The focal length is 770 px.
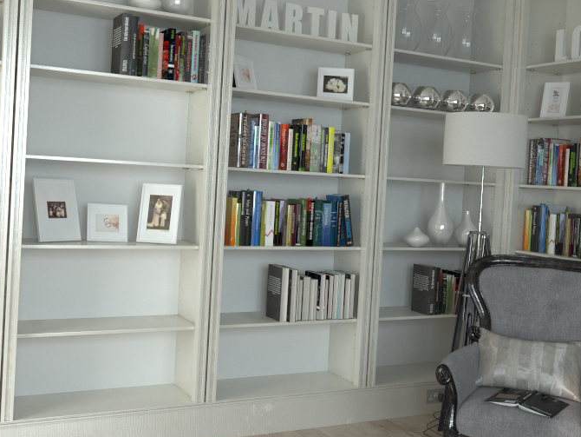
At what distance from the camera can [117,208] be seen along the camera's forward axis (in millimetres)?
3926

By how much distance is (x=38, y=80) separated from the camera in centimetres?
381

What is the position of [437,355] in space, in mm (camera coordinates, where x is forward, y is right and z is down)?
(5084, 971, 903)

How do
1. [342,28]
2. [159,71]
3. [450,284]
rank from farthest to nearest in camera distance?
[450,284] > [342,28] > [159,71]

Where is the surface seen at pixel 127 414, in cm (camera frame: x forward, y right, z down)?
(375, -78, 94)

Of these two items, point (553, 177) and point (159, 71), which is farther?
point (553, 177)

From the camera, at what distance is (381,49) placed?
14.0 feet

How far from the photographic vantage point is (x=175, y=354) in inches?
167

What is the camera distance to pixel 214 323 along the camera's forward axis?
3.93 m

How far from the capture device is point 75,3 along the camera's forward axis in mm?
3582

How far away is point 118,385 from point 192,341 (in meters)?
0.48

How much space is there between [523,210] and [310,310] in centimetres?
156

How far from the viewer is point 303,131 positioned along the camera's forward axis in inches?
164

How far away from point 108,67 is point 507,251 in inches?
103

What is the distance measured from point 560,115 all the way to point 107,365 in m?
2.97

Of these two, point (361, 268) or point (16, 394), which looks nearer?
point (16, 394)

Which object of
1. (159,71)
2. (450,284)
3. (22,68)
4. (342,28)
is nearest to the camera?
(22,68)

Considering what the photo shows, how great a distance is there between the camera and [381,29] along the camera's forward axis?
14.0 ft

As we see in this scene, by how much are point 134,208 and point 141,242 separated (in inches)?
9.9

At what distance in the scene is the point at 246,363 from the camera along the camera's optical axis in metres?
4.45

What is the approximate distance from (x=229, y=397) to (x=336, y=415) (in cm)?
65

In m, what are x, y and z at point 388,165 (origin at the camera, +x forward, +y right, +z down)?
(4.80, 0.62, -0.33)

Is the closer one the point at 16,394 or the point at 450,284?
the point at 16,394
